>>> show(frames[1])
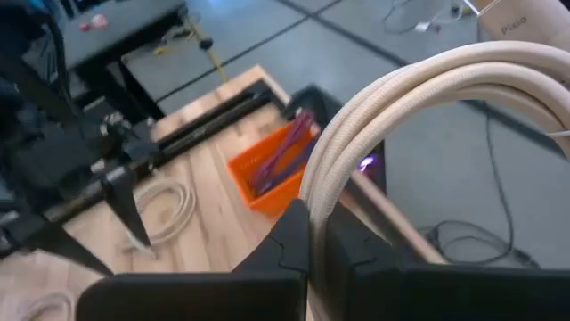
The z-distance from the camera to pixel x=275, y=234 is 8 cm.
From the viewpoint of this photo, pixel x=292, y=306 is 4 cm away.
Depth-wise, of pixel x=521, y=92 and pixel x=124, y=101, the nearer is pixel x=521, y=92.
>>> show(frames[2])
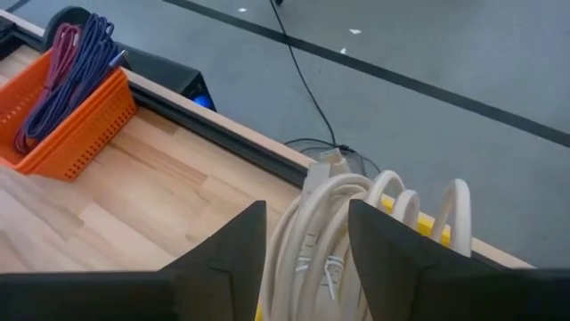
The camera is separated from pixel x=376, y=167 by 127 cm.
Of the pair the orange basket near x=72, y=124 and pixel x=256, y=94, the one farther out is pixel x=256, y=94.
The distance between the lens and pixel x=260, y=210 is 9 cm.
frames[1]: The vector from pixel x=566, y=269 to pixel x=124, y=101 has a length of 168 cm.
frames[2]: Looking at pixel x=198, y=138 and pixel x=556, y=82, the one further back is pixel x=556, y=82.
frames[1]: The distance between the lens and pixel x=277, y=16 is 302 cm.
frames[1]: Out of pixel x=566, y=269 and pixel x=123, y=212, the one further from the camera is pixel x=566, y=269.
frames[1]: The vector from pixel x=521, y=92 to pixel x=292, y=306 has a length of 10 cm.
